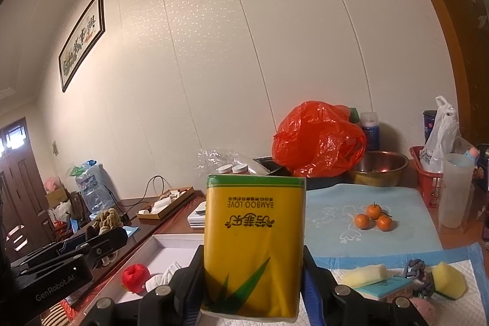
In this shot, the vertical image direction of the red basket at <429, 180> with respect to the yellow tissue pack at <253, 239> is up.
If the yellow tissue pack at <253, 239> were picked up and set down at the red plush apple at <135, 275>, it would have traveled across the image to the left.
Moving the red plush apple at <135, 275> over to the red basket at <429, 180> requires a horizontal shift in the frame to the right.
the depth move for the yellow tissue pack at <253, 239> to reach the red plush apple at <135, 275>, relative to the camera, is farther
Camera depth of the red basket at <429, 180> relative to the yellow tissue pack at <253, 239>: farther.
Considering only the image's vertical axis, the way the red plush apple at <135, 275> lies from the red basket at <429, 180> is down.
